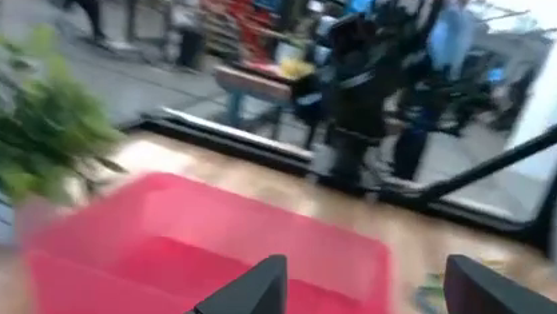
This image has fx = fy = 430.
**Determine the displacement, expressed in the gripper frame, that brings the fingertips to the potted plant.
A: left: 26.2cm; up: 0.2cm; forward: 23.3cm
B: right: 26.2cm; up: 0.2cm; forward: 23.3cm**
A

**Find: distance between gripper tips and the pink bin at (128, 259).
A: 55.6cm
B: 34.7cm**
B

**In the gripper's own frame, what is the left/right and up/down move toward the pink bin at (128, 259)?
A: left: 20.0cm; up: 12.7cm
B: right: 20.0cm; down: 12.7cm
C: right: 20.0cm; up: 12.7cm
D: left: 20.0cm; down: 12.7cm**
D

